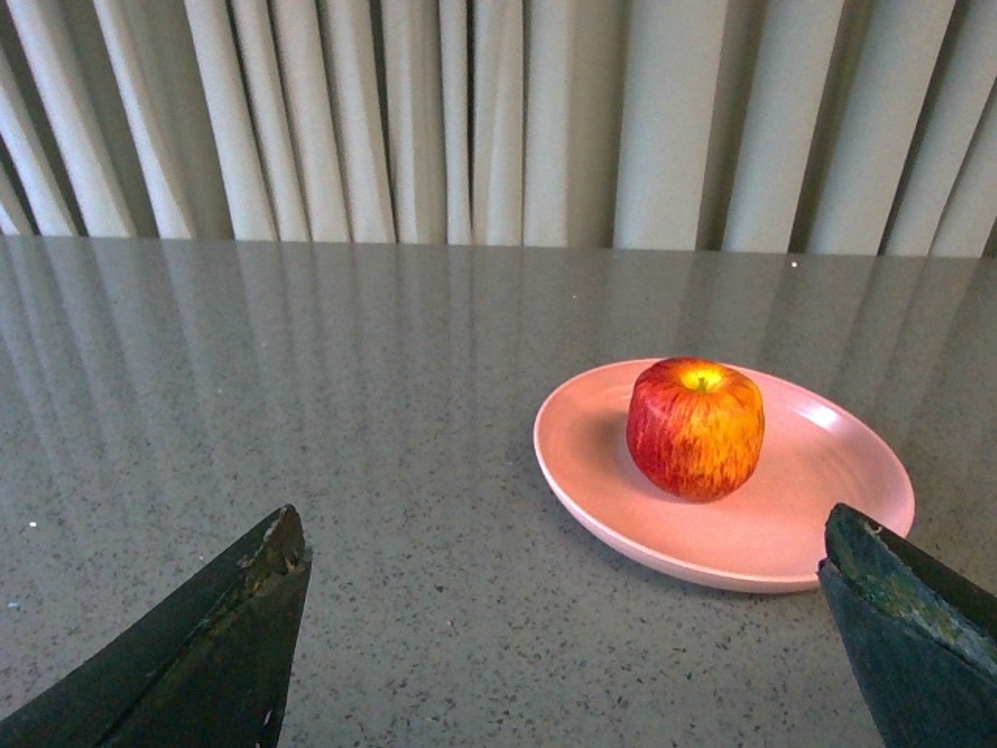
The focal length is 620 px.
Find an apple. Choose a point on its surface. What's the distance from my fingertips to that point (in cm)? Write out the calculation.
Where the fingertips would meet: at (552, 514), depth: about 10.2 cm
Apple: at (697, 429), depth: about 29.6 cm
Ahead = object depth - fingertip depth = 29.6 - 10.2 = 19.4 cm
Right of the fingertips: about 8.6 cm
Down from the fingertips: about 0.1 cm
Distance = sqrt(ahead^2 + right^2 + down^2) = sqrt(19.4^2 + 8.6^2 + 0.1^2) = 21.2 cm
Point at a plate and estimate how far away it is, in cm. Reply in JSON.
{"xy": [779, 522], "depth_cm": 31.9}
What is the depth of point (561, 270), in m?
0.665
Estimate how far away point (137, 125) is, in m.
0.672
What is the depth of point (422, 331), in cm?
52.5
